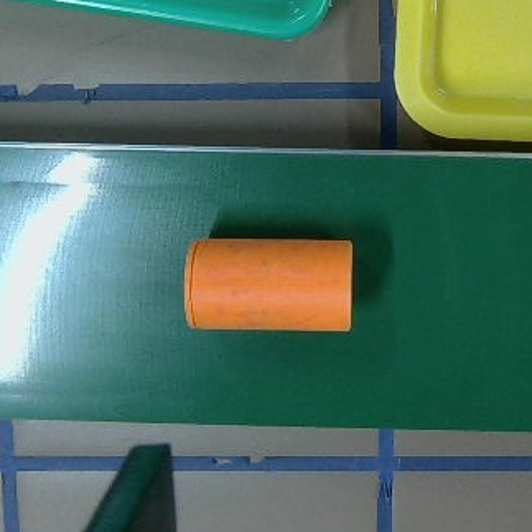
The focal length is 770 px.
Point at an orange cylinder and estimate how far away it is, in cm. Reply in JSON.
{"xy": [244, 284], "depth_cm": 36.9}
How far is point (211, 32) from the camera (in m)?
0.46
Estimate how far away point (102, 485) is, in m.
0.50
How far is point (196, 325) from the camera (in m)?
0.38
